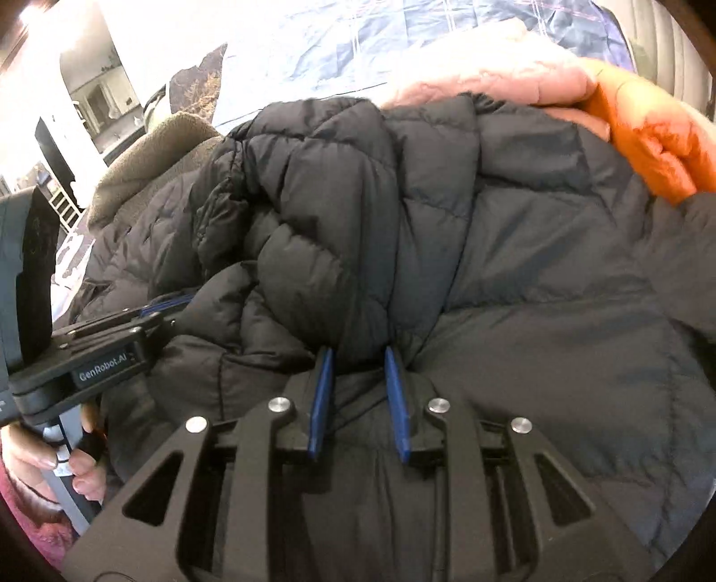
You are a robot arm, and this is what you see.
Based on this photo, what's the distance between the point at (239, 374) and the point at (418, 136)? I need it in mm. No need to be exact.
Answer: 141 mm
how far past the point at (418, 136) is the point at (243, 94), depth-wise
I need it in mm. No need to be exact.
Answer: 616 mm
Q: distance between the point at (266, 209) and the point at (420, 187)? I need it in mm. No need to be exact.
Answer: 79 mm
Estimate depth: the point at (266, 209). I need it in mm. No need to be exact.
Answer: 136 mm
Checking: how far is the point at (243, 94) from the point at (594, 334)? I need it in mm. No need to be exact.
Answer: 1098 mm
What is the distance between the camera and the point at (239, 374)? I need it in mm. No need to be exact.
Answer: 105 mm
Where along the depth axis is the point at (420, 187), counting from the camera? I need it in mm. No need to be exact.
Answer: 119 mm
